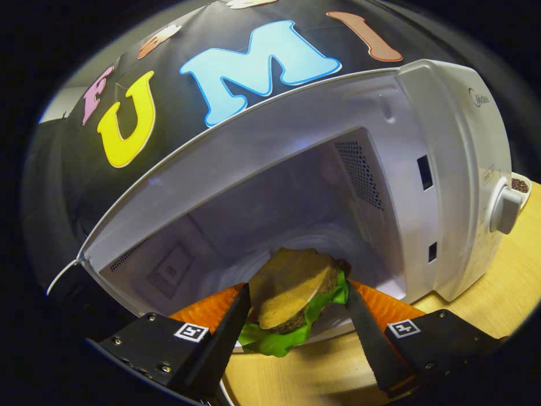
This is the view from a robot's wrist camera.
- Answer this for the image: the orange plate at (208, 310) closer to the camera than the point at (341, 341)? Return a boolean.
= true
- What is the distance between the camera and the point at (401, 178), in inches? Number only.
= 3.2
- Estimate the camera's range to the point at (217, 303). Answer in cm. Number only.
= 10.5
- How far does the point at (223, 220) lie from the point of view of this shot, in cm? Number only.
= 30.6
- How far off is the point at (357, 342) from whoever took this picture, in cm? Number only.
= 13.3
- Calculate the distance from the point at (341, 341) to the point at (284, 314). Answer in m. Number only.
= 0.118
